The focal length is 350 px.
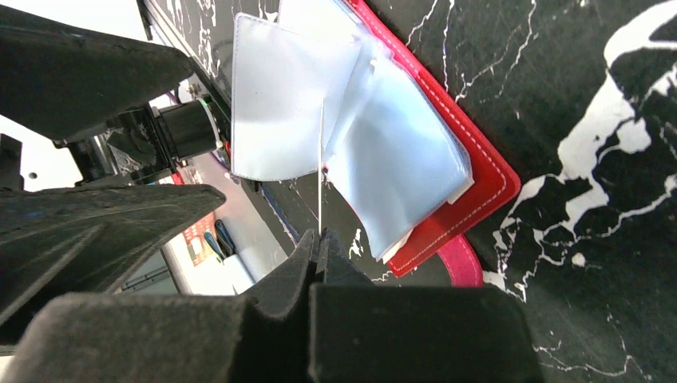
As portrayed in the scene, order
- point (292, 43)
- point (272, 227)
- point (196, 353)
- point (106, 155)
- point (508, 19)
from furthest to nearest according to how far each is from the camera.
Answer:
point (272, 227), point (106, 155), point (292, 43), point (508, 19), point (196, 353)

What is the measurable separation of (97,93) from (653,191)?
0.194 m

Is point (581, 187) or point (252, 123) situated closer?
point (581, 187)

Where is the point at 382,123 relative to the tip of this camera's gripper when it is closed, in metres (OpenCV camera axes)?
(0.027, -0.050, 0.006)

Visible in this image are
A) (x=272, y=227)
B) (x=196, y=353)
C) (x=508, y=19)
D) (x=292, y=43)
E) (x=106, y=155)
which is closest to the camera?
(x=196, y=353)

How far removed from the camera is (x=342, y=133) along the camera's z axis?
0.182m

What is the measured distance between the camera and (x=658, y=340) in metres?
0.101

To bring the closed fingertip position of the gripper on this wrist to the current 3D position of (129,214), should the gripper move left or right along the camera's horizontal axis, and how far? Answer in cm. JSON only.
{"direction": "left", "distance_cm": 5.6}

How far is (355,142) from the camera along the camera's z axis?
176mm

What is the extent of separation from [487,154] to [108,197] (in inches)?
4.84

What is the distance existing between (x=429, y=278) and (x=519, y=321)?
0.523ft

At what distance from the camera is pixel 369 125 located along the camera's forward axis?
0.164 metres

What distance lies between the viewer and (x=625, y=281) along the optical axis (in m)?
0.102

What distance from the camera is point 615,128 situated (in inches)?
3.54

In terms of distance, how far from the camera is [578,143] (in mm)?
99

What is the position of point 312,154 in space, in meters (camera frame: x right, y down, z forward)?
(-0.015, -0.023, 0.196)

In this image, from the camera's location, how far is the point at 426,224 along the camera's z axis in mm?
163

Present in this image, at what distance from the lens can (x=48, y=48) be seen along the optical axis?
4.82 inches

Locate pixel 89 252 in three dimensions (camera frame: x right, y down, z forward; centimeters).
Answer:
(-8.3, 1.9, 11.4)

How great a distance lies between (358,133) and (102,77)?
112 millimetres

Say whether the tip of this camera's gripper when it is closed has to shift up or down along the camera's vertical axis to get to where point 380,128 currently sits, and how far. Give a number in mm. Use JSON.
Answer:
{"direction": "up", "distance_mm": 48}

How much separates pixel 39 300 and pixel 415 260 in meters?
0.157

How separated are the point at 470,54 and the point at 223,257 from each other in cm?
70.2

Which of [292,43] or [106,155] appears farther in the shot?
[106,155]

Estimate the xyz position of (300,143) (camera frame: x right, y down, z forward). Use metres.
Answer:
(-0.021, -0.028, 0.187)

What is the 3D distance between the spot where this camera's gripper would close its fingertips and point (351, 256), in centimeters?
11.0
